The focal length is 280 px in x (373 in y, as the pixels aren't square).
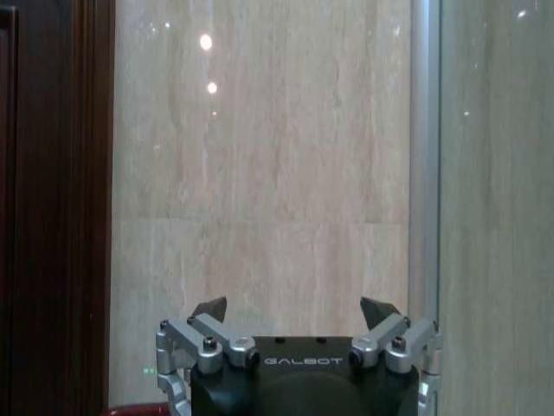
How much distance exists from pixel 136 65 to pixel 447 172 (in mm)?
539

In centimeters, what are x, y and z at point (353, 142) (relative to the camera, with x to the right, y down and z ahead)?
(12.5, -8.9, 48.1)

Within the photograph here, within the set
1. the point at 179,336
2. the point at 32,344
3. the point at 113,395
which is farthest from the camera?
the point at 32,344

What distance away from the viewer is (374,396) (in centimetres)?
10.3

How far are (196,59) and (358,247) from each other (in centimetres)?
34.8

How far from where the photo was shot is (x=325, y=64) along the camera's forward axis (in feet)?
1.556

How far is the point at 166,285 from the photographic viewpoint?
409 mm

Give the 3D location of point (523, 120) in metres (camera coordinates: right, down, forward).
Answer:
(0.491, -0.138, 0.561)

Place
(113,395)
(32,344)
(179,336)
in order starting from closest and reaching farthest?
(179,336) < (113,395) < (32,344)

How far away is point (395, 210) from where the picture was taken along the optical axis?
49.3 cm

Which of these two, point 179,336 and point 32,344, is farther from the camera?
point 32,344

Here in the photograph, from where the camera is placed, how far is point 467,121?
51.8 centimetres

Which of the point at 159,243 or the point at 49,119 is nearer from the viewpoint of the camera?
the point at 159,243

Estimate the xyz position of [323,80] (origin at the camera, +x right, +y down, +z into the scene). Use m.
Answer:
(0.071, -0.167, 0.472)

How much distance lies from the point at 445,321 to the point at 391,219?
163 millimetres

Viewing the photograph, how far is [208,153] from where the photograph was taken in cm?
42.8

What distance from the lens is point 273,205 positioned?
44.6 centimetres

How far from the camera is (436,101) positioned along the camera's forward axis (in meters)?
0.468

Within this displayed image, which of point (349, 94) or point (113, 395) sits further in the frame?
point (349, 94)

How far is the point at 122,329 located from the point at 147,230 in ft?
0.368

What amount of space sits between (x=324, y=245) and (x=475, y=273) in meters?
0.293

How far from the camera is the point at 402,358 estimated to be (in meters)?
0.115

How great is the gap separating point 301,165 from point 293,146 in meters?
0.027
